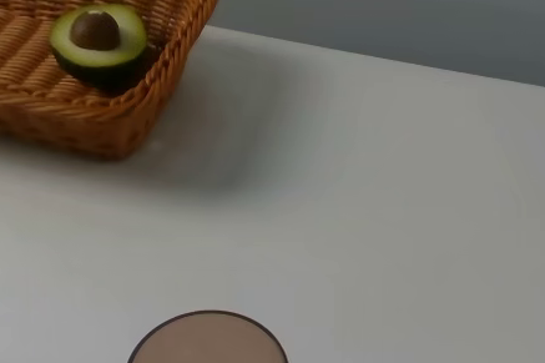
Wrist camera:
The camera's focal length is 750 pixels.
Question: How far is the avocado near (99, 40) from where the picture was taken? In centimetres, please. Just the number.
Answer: 54.0

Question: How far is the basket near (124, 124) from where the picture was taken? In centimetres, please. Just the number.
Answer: 48.8

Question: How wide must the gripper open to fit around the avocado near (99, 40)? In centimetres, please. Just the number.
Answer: 6.6

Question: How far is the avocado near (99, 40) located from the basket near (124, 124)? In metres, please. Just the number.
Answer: 0.092

